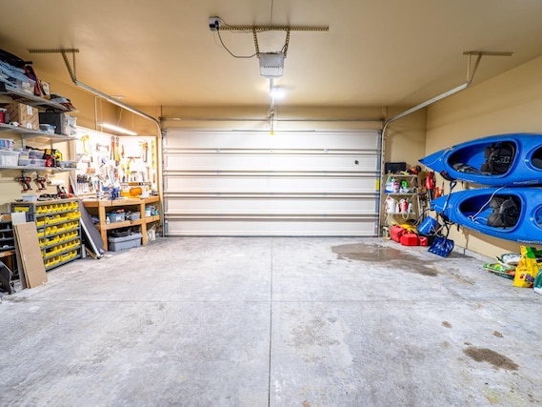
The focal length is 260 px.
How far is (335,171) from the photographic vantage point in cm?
596

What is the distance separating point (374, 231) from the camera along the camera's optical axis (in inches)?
238

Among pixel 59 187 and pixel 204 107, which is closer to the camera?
pixel 59 187

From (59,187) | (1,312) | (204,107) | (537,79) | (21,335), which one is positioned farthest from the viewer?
(204,107)

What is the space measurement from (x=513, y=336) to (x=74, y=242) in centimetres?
548

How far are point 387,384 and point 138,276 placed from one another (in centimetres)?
310

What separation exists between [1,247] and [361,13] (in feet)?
15.5

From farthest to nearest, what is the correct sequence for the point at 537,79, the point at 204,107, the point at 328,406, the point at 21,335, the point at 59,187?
the point at 204,107, the point at 59,187, the point at 537,79, the point at 21,335, the point at 328,406

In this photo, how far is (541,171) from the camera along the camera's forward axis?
3.08 meters

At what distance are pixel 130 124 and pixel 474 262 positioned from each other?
7282mm

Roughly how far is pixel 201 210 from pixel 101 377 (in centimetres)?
450

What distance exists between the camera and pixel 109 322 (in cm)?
236

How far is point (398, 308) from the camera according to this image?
2600mm

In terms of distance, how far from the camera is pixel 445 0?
230 cm

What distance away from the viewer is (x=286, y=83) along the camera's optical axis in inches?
176

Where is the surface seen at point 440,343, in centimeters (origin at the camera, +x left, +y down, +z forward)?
(-134, 110, 203)

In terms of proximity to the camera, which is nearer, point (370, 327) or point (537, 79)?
point (370, 327)

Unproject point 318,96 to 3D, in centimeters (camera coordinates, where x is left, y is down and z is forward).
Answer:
(-95, -212, 515)

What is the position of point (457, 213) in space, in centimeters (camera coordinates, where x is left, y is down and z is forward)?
(-305, 17, 419)

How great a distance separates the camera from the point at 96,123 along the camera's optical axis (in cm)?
519

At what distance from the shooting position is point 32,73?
3.50 m

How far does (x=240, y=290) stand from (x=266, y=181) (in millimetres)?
3360

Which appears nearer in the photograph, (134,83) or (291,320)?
(291,320)
